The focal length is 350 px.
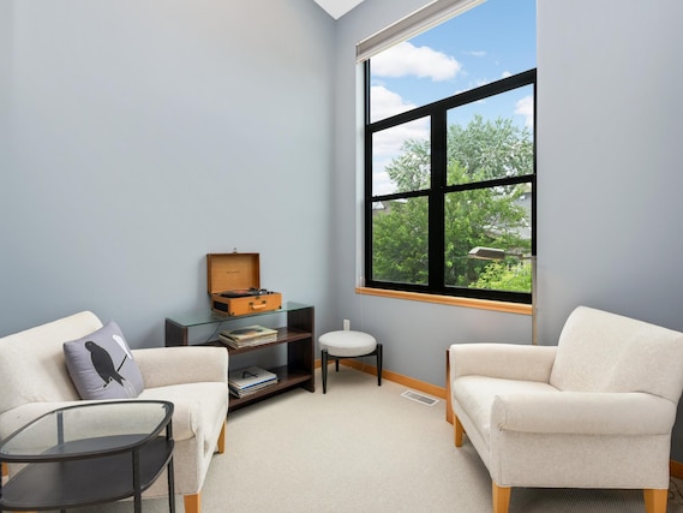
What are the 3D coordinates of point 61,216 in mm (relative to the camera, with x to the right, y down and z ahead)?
(-1571, -223, 1904)

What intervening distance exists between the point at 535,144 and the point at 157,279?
8.76 ft

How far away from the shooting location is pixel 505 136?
2.55 metres

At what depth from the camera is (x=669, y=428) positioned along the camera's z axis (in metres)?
1.36

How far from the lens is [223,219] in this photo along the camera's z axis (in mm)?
2621

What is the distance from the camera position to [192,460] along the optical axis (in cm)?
133

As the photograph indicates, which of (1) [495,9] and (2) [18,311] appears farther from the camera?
(1) [495,9]

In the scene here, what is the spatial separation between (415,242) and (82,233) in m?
2.42

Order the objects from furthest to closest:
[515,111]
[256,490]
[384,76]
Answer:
[384,76] → [515,111] → [256,490]

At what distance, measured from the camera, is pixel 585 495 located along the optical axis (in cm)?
164

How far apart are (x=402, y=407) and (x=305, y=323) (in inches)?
38.0

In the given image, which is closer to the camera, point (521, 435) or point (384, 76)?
point (521, 435)

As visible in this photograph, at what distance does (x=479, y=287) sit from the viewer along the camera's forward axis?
2666 mm

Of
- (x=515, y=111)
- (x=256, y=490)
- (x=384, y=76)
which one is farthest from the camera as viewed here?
(x=384, y=76)

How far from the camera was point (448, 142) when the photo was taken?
2.84 metres

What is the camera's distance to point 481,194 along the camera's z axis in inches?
104

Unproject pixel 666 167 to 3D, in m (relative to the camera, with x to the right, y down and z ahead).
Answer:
(1.66, -0.46, 1.82)

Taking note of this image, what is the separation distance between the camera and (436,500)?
159 cm

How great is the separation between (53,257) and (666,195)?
328cm

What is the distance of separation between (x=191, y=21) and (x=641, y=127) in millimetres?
2886

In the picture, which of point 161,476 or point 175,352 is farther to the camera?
point 175,352

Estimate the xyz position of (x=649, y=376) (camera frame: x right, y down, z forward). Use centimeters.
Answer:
(123, 48, 142)

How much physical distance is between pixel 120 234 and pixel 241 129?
120 centimetres
